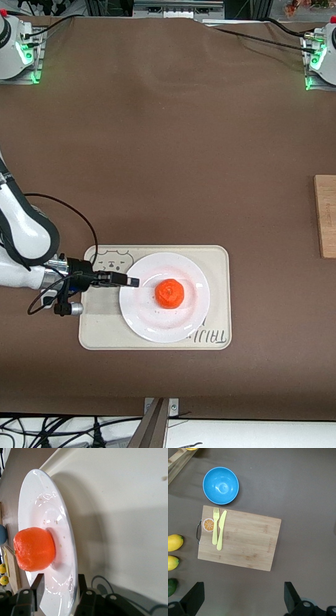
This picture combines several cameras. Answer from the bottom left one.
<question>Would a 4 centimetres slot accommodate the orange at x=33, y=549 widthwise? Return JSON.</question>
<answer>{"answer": false}</answer>
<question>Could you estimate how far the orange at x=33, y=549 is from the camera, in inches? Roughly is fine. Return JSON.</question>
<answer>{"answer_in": 8}</answer>
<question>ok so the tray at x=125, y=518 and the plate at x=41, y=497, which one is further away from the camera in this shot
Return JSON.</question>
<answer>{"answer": "plate"}</answer>
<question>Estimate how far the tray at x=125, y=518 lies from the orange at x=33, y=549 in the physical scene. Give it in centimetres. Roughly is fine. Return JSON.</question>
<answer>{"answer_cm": 13}</answer>
